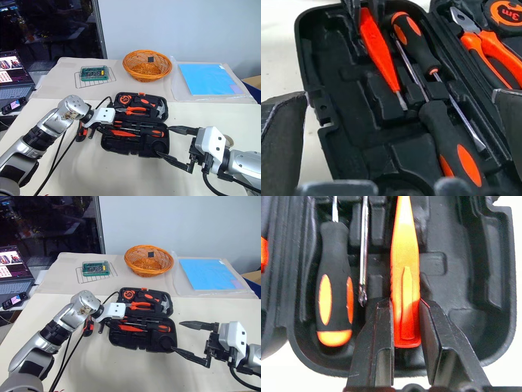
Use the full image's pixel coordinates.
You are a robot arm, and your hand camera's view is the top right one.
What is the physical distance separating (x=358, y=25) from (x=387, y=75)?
0.061 m

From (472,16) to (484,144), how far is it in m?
0.155

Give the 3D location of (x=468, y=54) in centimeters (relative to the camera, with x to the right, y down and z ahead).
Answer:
(7.3, -4.1, 28.4)

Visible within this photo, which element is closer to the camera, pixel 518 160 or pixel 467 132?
pixel 518 160

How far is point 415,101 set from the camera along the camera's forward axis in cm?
24.4

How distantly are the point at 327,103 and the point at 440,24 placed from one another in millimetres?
146

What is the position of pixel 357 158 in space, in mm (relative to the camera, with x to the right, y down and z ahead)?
(-24, 43, 212)

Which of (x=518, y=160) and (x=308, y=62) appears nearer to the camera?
(x=518, y=160)

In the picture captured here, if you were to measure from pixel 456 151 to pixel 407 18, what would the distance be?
0.490 ft

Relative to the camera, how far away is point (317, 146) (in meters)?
0.227

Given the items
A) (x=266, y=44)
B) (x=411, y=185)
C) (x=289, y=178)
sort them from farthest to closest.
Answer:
(x=266, y=44), (x=411, y=185), (x=289, y=178)

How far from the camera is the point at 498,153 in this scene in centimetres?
23.0

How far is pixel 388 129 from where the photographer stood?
0.237 meters

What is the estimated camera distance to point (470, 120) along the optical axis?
9.91 inches

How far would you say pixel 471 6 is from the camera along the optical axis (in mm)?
339

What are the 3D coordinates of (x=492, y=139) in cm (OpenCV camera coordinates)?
(7.9, 3.2, 23.6)

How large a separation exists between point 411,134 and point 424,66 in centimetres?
7.1

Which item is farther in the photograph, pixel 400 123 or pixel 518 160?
pixel 400 123

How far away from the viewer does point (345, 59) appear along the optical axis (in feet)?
0.908

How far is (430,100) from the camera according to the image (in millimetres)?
252

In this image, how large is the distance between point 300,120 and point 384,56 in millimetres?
180

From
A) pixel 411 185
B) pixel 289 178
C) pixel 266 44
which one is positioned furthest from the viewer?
pixel 266 44

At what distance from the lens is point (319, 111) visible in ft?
0.722
